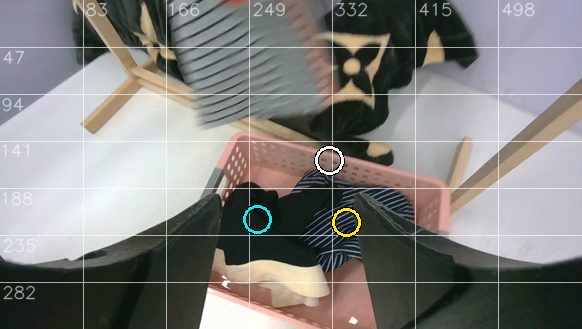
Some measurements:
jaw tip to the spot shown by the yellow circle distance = 23.0 centimeters
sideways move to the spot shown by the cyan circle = 3.6 centimeters left
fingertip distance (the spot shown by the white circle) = 26.3 centimeters
